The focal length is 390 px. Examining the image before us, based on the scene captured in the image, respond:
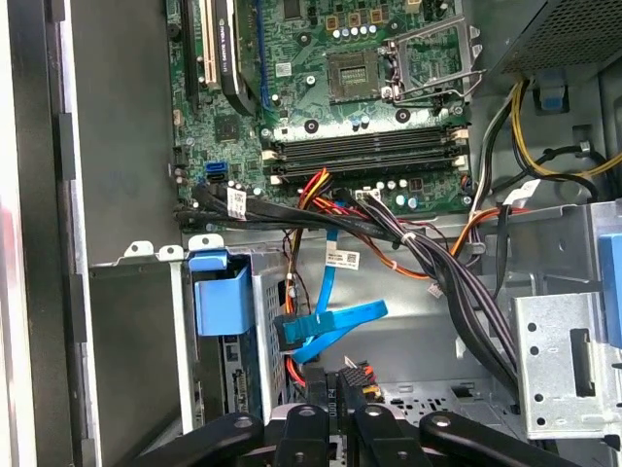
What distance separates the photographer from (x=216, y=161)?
321 millimetres

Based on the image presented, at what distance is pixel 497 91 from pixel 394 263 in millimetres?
159

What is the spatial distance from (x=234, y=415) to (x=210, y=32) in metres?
0.310

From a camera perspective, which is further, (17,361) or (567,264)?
(17,361)

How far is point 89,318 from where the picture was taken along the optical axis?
0.178 metres

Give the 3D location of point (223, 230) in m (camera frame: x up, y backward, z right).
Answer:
(0.007, -0.331, -0.073)

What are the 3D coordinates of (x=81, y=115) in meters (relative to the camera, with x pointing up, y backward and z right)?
(0.064, -0.199, -0.118)

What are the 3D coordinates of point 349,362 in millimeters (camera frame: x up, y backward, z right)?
(-102, -317, 33)

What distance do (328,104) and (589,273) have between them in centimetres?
22.5

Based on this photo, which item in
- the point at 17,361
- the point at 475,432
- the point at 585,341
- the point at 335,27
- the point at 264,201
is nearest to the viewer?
the point at 475,432

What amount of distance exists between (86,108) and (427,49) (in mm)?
253

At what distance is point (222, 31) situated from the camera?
25.9cm

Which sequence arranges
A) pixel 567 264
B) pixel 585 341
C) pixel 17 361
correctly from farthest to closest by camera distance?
pixel 17 361 > pixel 567 264 > pixel 585 341

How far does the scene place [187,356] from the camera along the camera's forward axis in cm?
18.6

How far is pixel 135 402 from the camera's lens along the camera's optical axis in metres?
0.240

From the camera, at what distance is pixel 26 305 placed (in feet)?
0.573

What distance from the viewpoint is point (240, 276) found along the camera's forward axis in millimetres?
185

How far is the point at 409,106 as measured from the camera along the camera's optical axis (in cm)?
30.9

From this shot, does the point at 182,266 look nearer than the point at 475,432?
No

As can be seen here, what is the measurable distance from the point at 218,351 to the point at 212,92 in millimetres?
233

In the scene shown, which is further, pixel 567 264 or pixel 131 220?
pixel 131 220

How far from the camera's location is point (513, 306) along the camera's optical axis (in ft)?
0.542

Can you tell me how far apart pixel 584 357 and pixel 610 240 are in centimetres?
5.0
